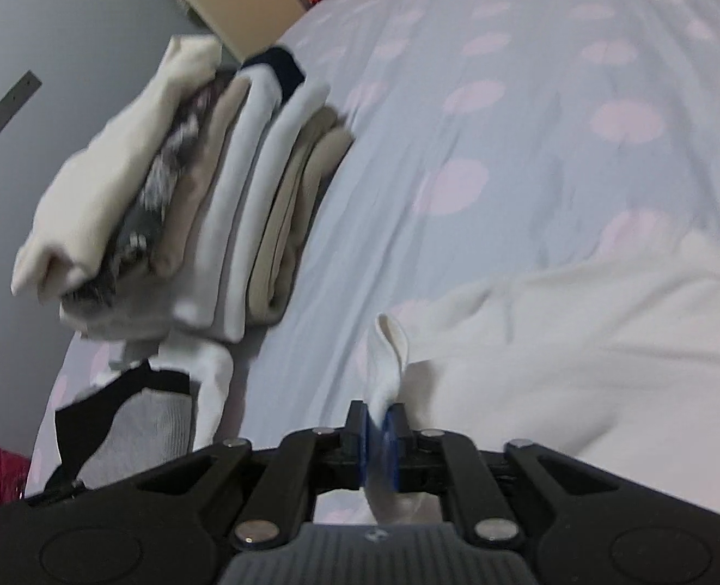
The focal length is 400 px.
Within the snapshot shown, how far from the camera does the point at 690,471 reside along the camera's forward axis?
142 mm

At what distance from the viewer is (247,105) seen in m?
0.376

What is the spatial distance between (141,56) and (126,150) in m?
1.688

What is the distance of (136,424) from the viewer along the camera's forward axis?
28.1 cm

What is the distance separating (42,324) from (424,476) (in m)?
1.657

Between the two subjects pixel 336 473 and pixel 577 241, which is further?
pixel 577 241

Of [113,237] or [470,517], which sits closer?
[470,517]

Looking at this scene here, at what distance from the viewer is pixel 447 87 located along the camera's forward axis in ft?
1.436

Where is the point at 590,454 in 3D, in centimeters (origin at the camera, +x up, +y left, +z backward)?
(-8.6, -12.3, -17.9)

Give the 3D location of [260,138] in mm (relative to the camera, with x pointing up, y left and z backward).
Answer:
(156, 102, -382)

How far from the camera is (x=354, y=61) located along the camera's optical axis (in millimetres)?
628

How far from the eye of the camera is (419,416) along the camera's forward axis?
9.22 inches

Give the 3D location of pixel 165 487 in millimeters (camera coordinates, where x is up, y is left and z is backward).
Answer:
(-38, 40, -68)

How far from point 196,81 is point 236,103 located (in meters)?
0.049

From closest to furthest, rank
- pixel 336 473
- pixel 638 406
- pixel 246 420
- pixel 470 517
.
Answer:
pixel 470 517
pixel 336 473
pixel 638 406
pixel 246 420

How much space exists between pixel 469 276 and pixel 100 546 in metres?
0.272

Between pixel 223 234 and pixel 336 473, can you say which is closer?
pixel 336 473

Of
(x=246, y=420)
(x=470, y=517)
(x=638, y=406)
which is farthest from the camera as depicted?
(x=246, y=420)

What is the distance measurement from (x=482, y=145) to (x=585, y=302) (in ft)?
0.640

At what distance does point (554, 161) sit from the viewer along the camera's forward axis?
0.991 feet

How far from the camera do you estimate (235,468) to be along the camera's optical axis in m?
0.076

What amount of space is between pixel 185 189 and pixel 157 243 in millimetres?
58

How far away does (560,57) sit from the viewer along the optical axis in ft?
1.245
